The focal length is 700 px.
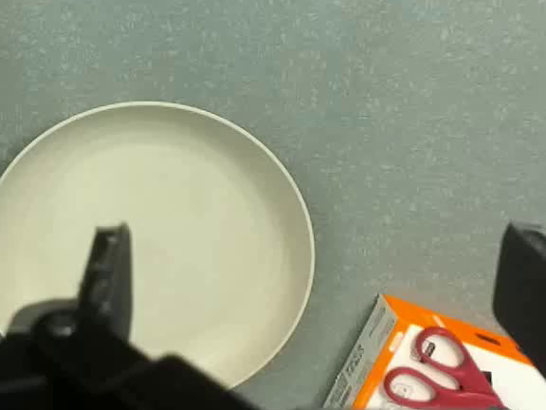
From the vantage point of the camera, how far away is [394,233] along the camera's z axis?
22.61 inches

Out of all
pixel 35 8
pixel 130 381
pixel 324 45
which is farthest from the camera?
pixel 324 45

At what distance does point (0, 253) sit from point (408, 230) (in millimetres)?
319

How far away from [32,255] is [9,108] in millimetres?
116

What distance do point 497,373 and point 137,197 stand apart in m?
0.309

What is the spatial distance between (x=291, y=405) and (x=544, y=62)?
343 millimetres

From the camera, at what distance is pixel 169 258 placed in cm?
54.7

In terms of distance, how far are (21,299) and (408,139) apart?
12.75 inches

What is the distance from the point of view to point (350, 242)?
0.571 meters

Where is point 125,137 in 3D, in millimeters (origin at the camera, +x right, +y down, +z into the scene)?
(-110, -50, 508)

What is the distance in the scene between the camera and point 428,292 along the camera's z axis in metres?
0.598

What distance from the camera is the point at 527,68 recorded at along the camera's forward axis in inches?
21.30

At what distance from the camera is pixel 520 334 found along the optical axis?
0.160 metres

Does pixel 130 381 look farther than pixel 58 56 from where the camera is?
No

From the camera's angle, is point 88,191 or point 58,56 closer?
point 58,56

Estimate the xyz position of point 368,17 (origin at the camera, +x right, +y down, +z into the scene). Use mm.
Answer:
(67, -135, 508)

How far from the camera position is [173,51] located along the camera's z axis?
1.624ft

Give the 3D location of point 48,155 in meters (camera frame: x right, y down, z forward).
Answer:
(-0.165, -0.036, 0.494)

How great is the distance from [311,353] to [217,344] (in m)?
0.083

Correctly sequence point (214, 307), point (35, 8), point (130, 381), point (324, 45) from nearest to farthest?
point (130, 381) → point (35, 8) → point (324, 45) → point (214, 307)

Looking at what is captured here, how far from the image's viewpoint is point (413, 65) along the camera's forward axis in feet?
1.727

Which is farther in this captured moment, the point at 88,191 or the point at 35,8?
the point at 88,191

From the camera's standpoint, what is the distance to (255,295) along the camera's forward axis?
565mm
